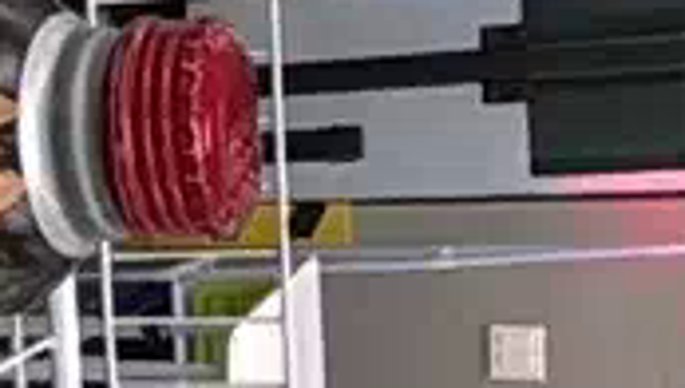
Prompt: dist the surface at (536, 287) to the surface at (334, 108)?
A. 0.62 metres B. 0.40 metres
Response: A.

Prompt: What is the depth separation between the surface at (675, 144) and the surface at (425, 287), the farther of the two?
A. 0.37 metres B. 0.76 metres
Response: B.

Prompt: How far back from the lens is the surface at (492, 259)?
A. 3.16 metres B. 10.39 metres C. 1.74 metres D. 5.73 metres
Response: C.

Prompt: Does the camera see the surface at (536, 287) at a greater distance than the surface at (564, 124)?
A. No B. Yes
Response: B.

